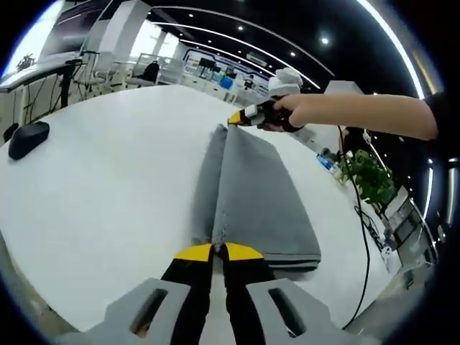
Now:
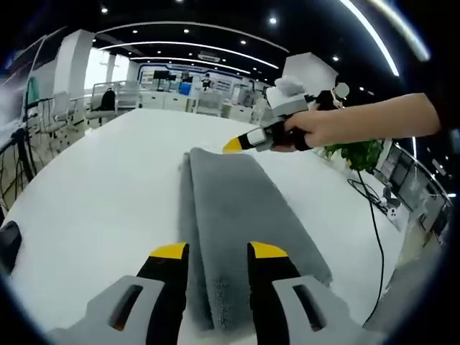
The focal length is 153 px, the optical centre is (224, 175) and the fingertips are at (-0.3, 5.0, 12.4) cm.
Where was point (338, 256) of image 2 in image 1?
[329, 251]
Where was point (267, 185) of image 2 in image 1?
[282, 168]
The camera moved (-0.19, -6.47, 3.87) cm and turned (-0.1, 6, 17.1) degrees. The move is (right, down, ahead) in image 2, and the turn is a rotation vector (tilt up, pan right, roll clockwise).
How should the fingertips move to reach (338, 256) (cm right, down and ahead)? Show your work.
In image 1: (329, 251)
Lens distortion: too large to triangulate
Depth by eye ≈ 18.7 cm
Right of the camera ≈ 20.7 cm
Down from the camera ≈ 14.7 cm
From the fingertips = (right, down, depth) - fingertips = (20.7, 14.7, 18.7) - (-0.3, 5.0, 12.4) = (21.0, 9.7, 6.3) cm
Is that point where the fingertips would close? no
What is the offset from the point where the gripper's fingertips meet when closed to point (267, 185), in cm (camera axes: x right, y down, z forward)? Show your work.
In image 1: (282, 168)
Lens distortion: small
With the camera's turn undone = (282, 168) rotated by (0.1, -6, -17.1) degrees = (260, 154)
Shift in y = 154 - 185 = -31 px
Pixels from centre = 154 - 175 = -21 px
Depth = (focal length * move down - pixels from centre * move ahead) / shift = (153 * (-6.47) - (-21) * 3.87) / (-31) = (-989.91 - (-81.27)) / (-31) = -908.64 / (-31) = 29.3 cm
Right of the camera ≈ 8.6 cm
Down from the camera ≈ 2.1 cm
From the fingertips = (right, down, depth) - fingertips = (8.6, 2.1, 29.3) - (-0.3, 5.0, 12.4) = (8.9, -2.9, 16.9) cm
Is that point where the fingertips would close? no
